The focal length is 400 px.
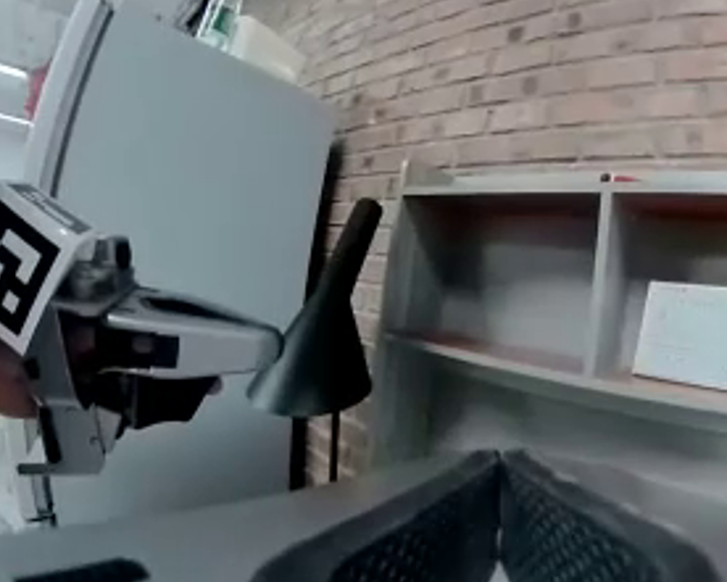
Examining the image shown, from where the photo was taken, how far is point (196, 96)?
27.14 inches

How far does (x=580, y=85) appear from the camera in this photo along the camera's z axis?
20.28 inches

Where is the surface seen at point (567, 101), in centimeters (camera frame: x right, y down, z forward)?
(31.3, -31.1, 53.3)

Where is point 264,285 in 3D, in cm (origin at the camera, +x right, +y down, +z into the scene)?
(-20.3, -1.0, 84.5)

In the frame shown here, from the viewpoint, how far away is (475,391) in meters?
0.62

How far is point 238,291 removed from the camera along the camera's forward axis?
0.81 meters

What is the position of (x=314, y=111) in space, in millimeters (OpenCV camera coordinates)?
(-122, -388, 851)

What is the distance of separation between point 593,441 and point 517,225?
0.35m

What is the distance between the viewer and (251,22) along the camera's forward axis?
78.8cm

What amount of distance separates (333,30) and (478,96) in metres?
0.69

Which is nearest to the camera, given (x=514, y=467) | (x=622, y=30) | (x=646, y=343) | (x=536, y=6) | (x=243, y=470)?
(x=514, y=467)

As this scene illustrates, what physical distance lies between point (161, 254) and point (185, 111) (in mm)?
249

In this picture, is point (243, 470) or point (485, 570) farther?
point (243, 470)

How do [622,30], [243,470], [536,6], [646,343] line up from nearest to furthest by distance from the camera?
[646,343] < [622,30] < [536,6] < [243,470]

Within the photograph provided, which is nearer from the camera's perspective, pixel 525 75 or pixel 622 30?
pixel 622 30

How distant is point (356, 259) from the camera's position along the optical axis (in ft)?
1.81

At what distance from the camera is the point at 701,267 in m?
0.37

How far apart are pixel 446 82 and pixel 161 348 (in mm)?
731

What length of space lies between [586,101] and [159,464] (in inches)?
38.57

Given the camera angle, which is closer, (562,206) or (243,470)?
(562,206)

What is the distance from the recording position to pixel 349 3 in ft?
3.50

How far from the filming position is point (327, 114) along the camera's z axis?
0.88 m

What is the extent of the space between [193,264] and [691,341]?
2.579 feet
